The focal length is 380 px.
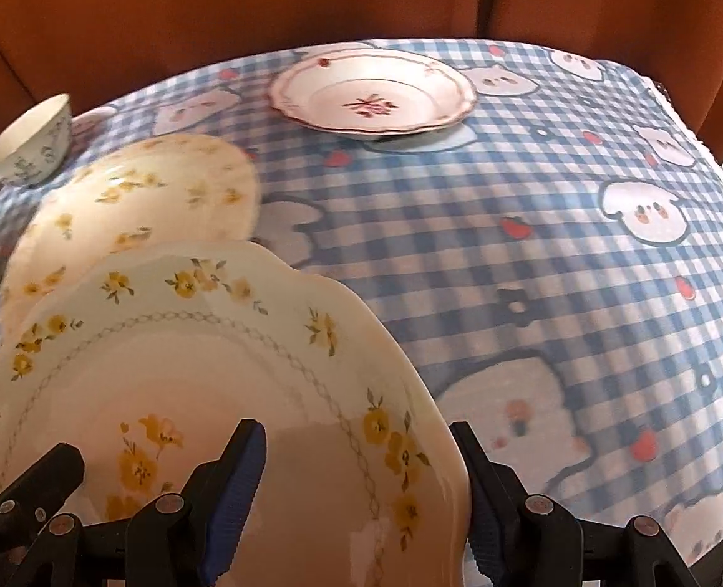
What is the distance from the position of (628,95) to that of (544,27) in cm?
15.5

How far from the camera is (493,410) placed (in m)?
0.182

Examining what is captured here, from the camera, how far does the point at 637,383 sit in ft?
0.612

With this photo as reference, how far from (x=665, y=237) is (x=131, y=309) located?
0.382 meters

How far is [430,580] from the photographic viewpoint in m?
0.074

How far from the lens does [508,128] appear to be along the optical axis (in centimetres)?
32.1

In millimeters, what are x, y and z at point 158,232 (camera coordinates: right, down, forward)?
(-141, -45, 240)

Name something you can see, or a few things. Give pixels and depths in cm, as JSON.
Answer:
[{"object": "round yellow-flowered plate", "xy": [138, 198], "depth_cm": 25.7}, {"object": "red-flowered scalloped dish", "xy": [375, 98], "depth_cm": 33.1}]

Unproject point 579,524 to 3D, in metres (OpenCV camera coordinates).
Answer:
(0.047, 0.047, 0.061)

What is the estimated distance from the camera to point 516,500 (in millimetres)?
72

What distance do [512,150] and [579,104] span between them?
0.590 ft

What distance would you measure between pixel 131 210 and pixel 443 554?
29.3 centimetres

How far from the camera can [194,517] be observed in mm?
65

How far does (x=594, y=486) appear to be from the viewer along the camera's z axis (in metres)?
0.157

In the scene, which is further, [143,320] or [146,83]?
[146,83]

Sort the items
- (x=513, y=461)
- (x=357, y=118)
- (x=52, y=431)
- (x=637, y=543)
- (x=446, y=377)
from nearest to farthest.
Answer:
(x=637, y=543), (x=52, y=431), (x=513, y=461), (x=446, y=377), (x=357, y=118)

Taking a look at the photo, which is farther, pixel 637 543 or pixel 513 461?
pixel 513 461

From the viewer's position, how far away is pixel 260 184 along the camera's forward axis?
0.899ft
